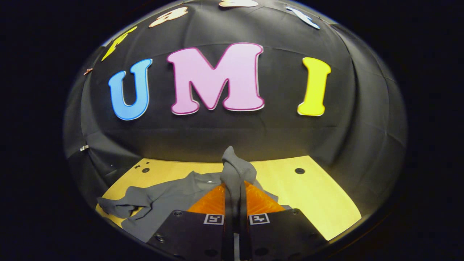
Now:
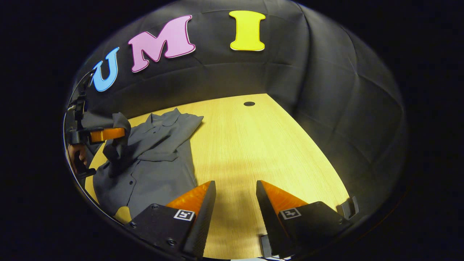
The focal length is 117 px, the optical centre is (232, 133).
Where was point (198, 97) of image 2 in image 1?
[247, 158]
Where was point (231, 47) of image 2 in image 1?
[298, 110]
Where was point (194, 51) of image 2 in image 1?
[261, 109]
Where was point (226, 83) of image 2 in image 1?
[280, 147]
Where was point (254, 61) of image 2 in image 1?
[311, 127]
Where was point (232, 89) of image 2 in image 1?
[284, 153]
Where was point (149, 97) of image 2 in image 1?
[189, 148]
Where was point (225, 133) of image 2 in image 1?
hidden
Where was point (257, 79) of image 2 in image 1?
[307, 144]
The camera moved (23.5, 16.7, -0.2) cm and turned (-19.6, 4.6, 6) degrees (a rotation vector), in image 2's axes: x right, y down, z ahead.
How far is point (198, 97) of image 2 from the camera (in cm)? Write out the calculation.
In image 1: (247, 158)
Lens distortion: too large to triangulate
Depth ≈ 62.5 cm
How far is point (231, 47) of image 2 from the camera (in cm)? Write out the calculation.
In image 1: (298, 110)
Lens distortion: too large to triangulate
Depth ≈ 40.1 cm
